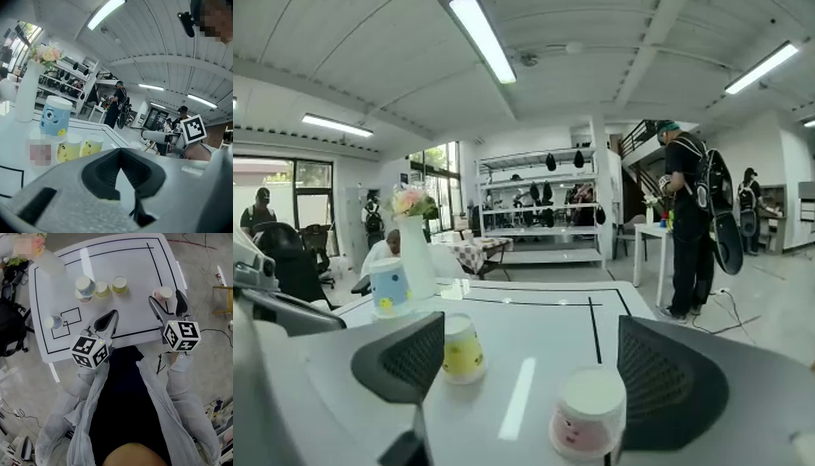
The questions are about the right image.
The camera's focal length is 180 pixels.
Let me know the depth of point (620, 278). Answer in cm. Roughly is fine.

217 cm

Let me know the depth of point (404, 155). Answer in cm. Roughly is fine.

377 cm

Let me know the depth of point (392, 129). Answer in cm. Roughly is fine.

288 cm

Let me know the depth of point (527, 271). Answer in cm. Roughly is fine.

288 cm

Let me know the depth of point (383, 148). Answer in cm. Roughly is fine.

370 cm

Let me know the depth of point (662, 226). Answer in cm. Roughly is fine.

145 cm

